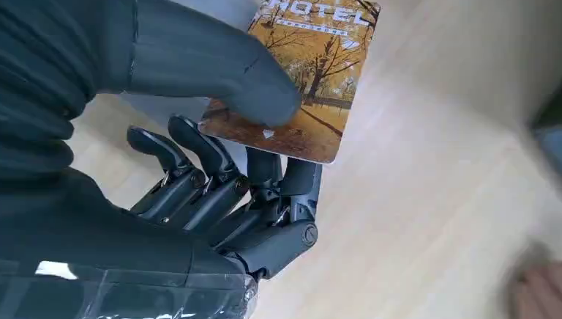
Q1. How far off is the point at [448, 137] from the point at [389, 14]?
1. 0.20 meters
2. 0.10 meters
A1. 2

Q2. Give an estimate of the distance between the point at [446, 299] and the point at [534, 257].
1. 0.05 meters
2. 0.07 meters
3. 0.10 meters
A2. 3

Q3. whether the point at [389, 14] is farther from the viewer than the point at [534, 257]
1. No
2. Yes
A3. 1

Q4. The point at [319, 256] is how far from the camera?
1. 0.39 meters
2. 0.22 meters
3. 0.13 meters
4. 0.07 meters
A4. 2

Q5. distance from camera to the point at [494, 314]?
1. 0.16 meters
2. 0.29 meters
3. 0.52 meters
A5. 2

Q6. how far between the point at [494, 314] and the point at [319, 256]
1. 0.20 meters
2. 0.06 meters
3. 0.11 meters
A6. 1

